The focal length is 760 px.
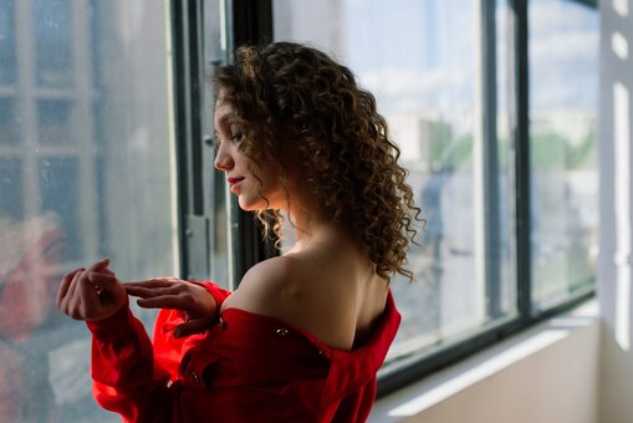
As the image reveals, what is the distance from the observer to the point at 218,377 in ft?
3.42

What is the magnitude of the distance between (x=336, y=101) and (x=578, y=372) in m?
2.33

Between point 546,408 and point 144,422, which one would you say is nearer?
point 144,422

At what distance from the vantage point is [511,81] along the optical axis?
312cm

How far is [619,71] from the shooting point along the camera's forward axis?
308 cm

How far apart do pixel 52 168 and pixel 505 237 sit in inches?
85.5

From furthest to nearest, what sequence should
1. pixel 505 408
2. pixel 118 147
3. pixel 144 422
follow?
pixel 505 408
pixel 118 147
pixel 144 422

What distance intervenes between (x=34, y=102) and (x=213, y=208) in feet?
1.55

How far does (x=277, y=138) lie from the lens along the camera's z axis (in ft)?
3.64

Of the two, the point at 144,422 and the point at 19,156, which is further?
the point at 19,156

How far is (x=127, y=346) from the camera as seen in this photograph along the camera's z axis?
101cm

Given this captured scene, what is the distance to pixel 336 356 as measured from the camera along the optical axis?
43.4 inches

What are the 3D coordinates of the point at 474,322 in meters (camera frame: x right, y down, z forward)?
(0.61, 0.43, 2.95)

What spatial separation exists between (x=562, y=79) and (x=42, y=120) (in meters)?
2.92

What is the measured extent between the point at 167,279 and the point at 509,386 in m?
1.81

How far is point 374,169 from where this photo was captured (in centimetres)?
118

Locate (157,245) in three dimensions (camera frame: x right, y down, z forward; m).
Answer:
(-0.34, 0.07, 1.62)

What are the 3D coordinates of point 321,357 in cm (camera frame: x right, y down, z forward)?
(1, 21, 108)

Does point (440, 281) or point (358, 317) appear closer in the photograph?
point (358, 317)

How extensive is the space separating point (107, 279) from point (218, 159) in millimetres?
265

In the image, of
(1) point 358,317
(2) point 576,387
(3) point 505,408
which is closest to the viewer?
(1) point 358,317

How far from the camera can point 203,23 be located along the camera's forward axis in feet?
5.46

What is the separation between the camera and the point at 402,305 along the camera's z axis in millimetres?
2518
